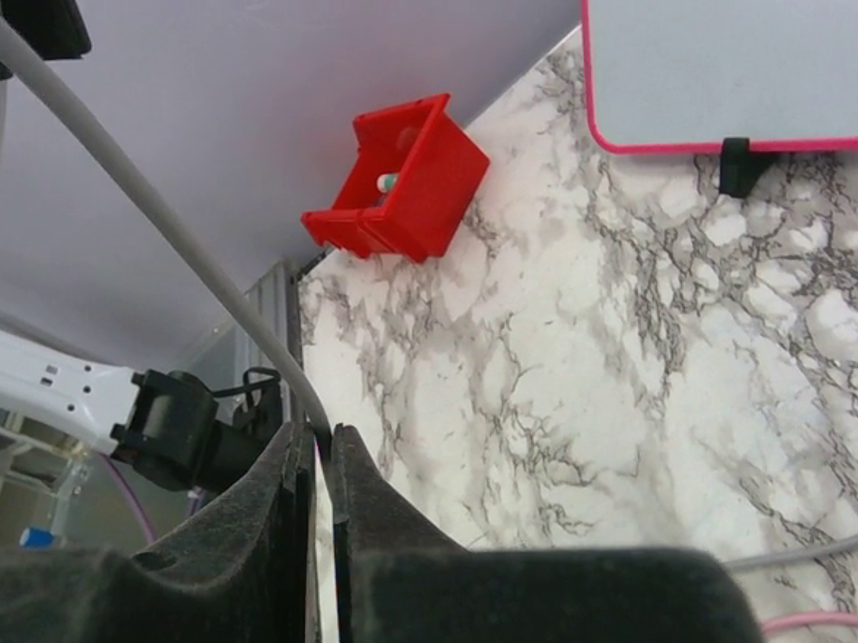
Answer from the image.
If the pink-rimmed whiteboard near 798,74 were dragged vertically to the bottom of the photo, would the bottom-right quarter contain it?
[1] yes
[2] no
1
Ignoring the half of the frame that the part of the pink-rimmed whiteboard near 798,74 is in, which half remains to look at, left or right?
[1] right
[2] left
2
